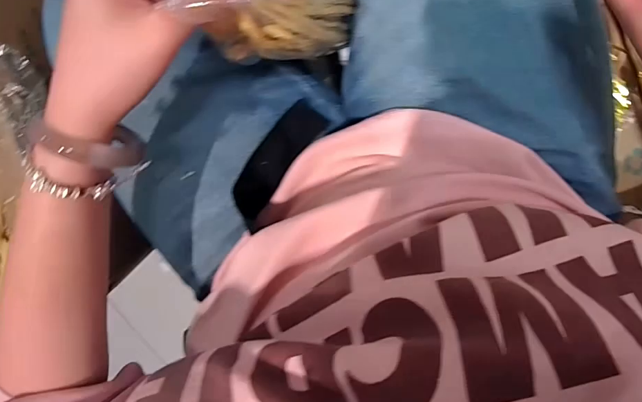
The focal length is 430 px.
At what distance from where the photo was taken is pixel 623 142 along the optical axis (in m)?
0.405

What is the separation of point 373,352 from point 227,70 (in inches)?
10.78

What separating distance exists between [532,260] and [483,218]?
0.106 ft

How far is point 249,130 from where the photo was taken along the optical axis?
1.061 feet

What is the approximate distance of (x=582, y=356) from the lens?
0.104 meters

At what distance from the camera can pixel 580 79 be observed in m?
0.236

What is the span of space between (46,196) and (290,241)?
0.127 metres

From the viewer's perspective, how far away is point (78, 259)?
0.627 ft

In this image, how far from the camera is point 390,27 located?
10.96 inches

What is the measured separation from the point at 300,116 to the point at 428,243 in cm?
19.1

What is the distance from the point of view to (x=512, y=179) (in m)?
0.247

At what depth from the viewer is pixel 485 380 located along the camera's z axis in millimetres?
111

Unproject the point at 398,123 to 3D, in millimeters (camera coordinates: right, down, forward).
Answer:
(51, -52, 281)

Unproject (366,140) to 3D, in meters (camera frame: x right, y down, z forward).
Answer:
(0.030, -0.041, 0.284)

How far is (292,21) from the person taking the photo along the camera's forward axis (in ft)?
0.752

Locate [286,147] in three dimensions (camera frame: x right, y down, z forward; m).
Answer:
(-0.026, -0.041, 0.327)
